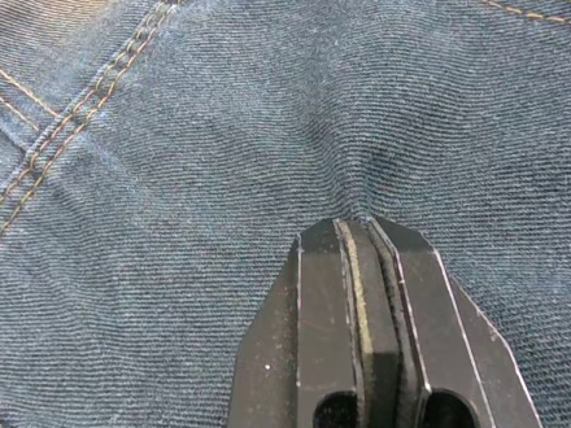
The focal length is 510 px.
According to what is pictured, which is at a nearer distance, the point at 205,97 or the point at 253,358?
the point at 253,358

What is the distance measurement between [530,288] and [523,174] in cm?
2.2

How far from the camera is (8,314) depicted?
0.343 feet

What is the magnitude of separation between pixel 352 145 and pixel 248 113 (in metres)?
0.027

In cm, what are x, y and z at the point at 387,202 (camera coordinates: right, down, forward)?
(2.0, -0.2, 9.7)

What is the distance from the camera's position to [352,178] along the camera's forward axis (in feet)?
0.326

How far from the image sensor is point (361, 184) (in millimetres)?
99

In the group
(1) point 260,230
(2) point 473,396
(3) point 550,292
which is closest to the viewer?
(2) point 473,396

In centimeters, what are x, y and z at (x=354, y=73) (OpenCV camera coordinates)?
(1.5, -3.0, 10.7)

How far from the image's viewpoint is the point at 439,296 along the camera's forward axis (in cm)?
6.4

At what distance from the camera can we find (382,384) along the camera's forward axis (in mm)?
60

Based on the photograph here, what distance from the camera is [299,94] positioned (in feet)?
0.369

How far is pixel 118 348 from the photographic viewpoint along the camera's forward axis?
3.77 inches

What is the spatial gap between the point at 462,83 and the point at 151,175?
0.224ft

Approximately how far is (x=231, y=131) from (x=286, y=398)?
2.79 inches

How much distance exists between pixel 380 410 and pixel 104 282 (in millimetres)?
65

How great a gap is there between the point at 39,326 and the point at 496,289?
0.086 metres

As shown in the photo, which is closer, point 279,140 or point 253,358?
point 253,358

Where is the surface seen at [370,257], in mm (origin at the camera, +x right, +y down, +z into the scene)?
(12, 6, 72)

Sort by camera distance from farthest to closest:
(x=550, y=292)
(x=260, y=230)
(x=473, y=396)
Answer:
(x=260, y=230)
(x=550, y=292)
(x=473, y=396)

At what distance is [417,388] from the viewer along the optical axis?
0.056m

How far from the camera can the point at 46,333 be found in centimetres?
10.1

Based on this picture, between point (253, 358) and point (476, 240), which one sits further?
point (476, 240)
